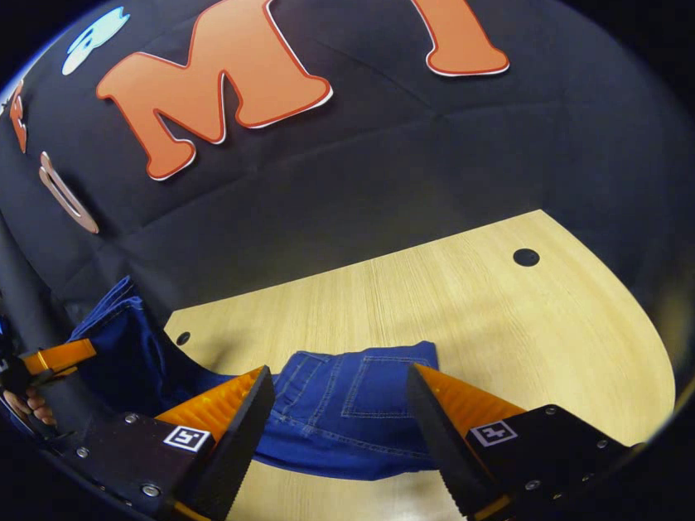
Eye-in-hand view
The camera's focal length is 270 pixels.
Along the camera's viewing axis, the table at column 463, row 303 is 42.4 cm out.
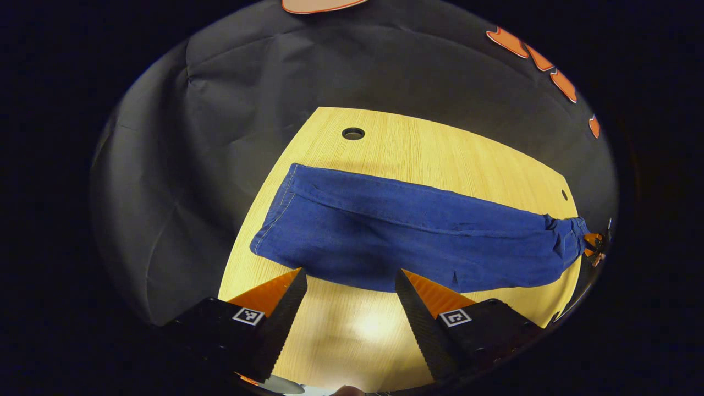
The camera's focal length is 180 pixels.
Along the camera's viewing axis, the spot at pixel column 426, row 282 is 11.4 cm out.
